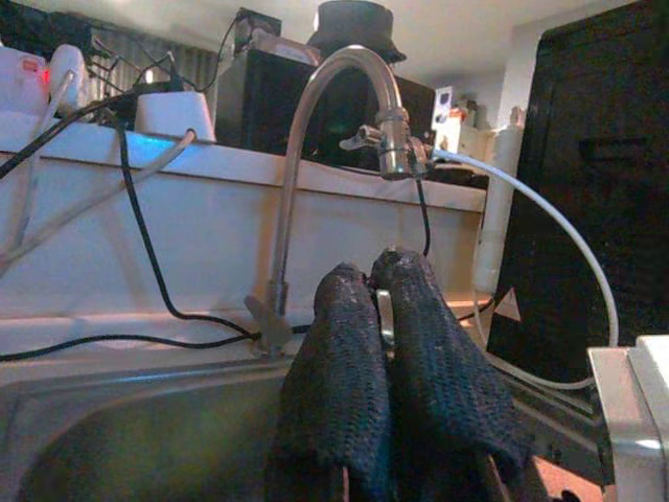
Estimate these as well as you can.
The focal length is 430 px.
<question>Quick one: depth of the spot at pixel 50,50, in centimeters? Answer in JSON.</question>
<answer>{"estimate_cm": 41.4}</answer>
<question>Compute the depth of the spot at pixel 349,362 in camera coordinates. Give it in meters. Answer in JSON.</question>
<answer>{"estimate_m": 0.062}</answer>
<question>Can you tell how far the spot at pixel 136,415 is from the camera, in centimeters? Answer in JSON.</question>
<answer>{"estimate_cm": 38.7}</answer>
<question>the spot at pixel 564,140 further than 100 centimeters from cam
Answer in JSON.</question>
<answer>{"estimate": false}</answer>
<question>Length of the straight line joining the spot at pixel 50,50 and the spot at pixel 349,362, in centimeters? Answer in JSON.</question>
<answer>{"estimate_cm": 50.5}</answer>
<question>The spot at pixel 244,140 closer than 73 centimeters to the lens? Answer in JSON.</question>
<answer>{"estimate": true}</answer>
